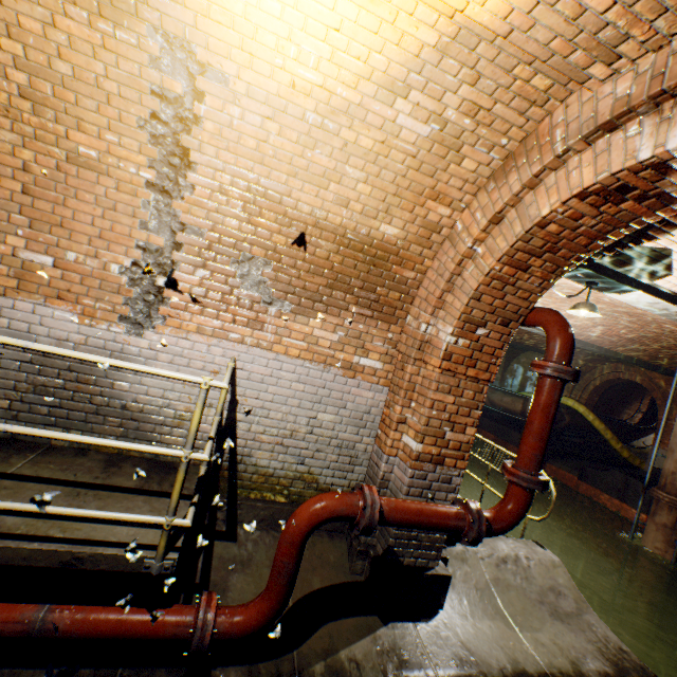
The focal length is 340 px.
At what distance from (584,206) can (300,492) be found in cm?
385

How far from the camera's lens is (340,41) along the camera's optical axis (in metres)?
2.33

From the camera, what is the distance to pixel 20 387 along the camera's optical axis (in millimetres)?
3156

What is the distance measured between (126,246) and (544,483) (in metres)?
4.39

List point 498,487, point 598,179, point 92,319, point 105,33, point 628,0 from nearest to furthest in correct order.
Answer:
point 628,0, point 598,179, point 105,33, point 92,319, point 498,487

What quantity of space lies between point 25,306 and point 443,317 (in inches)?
157

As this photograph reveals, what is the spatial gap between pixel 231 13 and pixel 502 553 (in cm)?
627

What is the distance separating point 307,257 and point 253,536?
3.00 m

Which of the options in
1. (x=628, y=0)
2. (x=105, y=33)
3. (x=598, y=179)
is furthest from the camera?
(x=105, y=33)

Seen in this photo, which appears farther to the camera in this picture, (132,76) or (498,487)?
(498,487)

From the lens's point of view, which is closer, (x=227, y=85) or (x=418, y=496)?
(x=227, y=85)

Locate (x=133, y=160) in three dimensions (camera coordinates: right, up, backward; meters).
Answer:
(-1.79, 1.56, -2.96)

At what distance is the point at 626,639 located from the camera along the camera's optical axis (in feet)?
32.2

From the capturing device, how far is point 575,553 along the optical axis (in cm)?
1360

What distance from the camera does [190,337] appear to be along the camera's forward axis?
11.4 feet

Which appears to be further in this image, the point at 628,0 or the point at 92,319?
the point at 92,319

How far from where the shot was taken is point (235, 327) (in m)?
3.57

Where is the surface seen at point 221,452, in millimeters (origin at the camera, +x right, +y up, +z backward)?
(-1270, -1235, -3678)

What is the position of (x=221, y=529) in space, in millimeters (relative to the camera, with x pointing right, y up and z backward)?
(-1216, -1986, -3521)

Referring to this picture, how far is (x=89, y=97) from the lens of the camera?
2.68m

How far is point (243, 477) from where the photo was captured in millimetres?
3764

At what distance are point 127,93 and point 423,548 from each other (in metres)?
4.99

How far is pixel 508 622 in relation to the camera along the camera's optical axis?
372cm
